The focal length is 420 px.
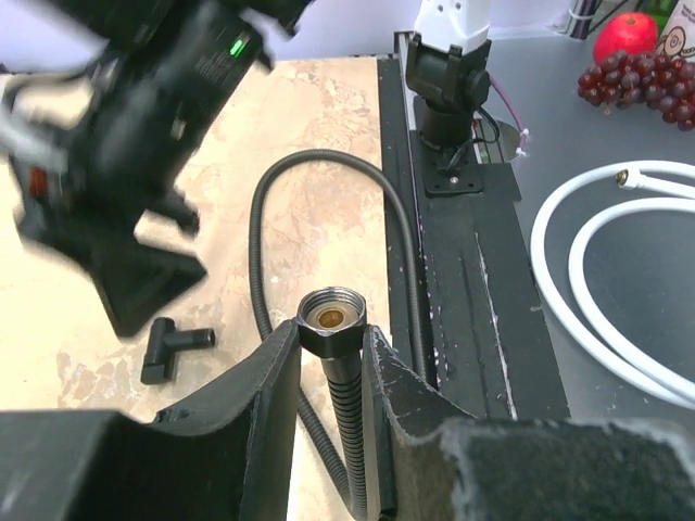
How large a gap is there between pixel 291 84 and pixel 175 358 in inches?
18.60

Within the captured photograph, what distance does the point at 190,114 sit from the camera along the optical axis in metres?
0.23

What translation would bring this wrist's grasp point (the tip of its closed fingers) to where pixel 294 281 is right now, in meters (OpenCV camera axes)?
(-0.057, -0.005, 0.314)

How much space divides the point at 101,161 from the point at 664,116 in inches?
25.85

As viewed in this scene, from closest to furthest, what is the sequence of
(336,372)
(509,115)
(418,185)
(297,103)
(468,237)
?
1. (336,372)
2. (468,237)
3. (418,185)
4. (509,115)
5. (297,103)

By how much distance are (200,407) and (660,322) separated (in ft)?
1.49

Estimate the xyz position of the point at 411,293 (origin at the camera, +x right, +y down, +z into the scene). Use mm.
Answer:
(59, 31, 444)

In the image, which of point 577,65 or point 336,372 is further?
point 577,65

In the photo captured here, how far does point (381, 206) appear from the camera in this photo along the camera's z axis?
51.7 cm

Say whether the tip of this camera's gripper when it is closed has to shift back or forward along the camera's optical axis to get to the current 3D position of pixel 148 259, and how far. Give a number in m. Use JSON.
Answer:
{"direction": "forward", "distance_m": 0.093}

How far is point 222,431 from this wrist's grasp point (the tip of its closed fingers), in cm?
9.1

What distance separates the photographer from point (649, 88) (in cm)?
54.3

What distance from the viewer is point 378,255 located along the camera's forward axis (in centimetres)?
47.6

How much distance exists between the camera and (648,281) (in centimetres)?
42.5

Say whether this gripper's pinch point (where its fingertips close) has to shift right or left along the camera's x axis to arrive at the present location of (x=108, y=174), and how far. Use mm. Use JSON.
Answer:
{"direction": "left", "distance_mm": 122}

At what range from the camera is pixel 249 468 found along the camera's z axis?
70 mm

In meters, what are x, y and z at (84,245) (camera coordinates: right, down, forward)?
(-0.134, -0.009, 0.208)

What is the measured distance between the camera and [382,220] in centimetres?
50.5

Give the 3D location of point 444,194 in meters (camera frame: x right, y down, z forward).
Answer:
(0.109, -0.083, 0.511)

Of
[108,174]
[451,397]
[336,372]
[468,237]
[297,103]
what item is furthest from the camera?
[297,103]

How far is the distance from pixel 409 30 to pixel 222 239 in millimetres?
513

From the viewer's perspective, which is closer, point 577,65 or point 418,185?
point 418,185

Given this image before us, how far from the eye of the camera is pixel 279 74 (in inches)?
27.47

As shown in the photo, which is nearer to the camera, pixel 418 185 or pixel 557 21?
pixel 418 185

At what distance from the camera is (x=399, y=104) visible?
633 mm

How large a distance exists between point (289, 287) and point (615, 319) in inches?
12.86

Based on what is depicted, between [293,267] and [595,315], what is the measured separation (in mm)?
307
